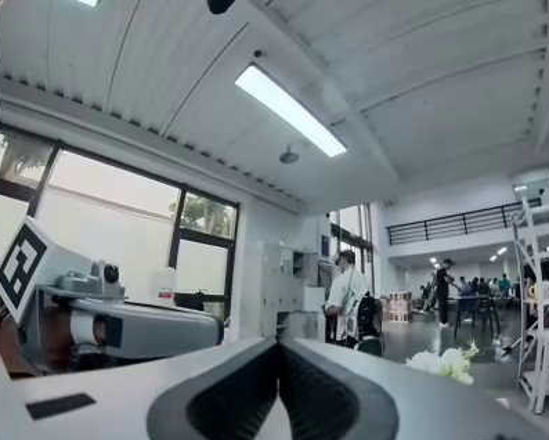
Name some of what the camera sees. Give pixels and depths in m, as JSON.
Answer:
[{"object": "flowers", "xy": [445, 364], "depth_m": 0.278}]

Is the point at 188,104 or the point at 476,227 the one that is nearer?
the point at 188,104

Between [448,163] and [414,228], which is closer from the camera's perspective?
[448,163]

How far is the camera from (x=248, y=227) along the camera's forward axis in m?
3.177

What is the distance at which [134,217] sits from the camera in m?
2.387

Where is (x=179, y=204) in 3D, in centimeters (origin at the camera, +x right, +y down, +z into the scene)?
(-130.5, -22.7, 273.1)

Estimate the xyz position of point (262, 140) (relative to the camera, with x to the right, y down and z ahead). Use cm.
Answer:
(-15.2, -95.6, 243.6)

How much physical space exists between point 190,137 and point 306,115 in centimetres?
153.5

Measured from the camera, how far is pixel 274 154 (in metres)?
2.681

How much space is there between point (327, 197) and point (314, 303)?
1.850 metres

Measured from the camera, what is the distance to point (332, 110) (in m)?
1.914

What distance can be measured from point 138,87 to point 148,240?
175.2 centimetres

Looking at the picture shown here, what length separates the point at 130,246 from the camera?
229.4cm

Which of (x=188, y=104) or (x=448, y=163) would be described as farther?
(x=448, y=163)

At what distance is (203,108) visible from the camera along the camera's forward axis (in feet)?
6.521

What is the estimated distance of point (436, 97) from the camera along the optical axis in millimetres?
1531

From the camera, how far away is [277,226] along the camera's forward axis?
11.825 feet

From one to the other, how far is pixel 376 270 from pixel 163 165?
4.685m
